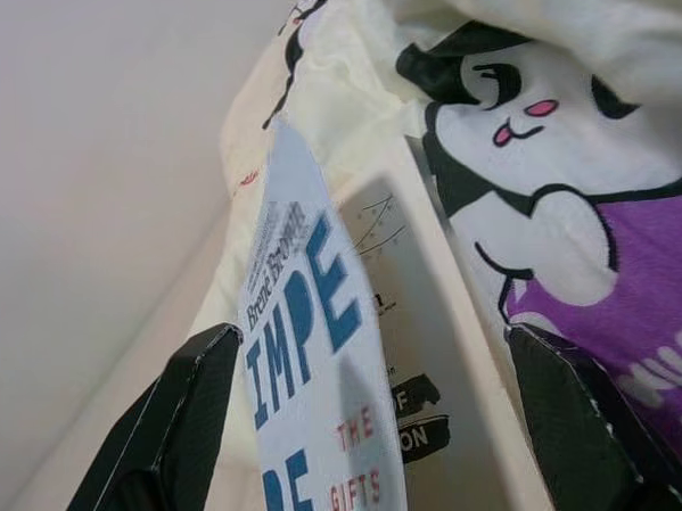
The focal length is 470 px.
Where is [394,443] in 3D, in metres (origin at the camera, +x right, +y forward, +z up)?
(0.011, 0.095, -0.038)

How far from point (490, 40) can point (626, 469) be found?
4.42 inches

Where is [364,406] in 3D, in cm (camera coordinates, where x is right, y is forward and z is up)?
(0.5, 10.5, -3.4)

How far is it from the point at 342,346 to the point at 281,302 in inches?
2.07

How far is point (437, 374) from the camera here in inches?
4.83

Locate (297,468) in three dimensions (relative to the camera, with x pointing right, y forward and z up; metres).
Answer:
(-0.013, 0.142, -0.065)

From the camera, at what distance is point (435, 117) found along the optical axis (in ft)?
0.495

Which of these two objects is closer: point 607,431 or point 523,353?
point 607,431

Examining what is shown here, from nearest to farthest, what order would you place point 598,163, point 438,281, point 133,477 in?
point 133,477, point 598,163, point 438,281

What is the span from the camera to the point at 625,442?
68mm

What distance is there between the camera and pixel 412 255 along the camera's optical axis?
0.141 m

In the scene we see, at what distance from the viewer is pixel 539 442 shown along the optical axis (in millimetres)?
99

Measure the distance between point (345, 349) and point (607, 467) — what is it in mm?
61

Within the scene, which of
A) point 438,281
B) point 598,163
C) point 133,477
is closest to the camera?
point 133,477

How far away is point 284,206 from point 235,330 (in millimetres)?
58

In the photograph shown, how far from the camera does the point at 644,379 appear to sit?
0.089 meters

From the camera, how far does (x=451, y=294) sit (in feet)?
0.410

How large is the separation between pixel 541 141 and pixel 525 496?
3.13 inches

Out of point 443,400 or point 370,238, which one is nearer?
point 443,400

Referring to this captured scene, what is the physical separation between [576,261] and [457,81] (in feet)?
0.246

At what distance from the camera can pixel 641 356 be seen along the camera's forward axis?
8.9 cm

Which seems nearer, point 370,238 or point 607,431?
point 607,431

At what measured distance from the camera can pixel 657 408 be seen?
0.289ft
